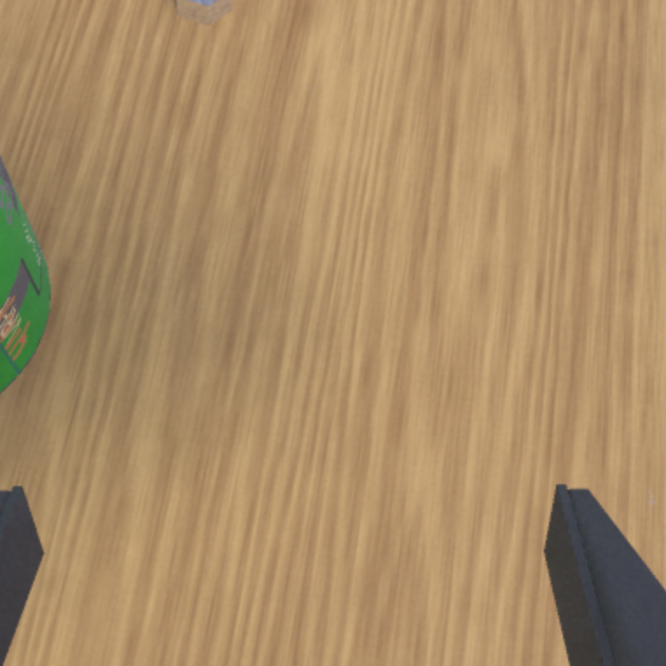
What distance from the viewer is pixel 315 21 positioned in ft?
0.86

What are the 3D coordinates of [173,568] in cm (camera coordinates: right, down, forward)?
(-3.7, 5.5, 20.3)

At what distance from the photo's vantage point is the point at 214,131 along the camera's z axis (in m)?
0.24

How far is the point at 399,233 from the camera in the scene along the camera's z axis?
241 mm

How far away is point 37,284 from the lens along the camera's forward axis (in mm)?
202

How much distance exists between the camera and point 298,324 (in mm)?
228

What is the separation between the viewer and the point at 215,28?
0.26 m

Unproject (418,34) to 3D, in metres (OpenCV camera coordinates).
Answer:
(0.026, -0.091, 0.266)

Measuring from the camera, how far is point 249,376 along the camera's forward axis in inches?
8.72

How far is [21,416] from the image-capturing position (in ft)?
0.69

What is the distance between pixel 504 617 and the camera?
20.8 cm

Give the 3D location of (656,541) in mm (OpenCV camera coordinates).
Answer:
(83, 53, 219)
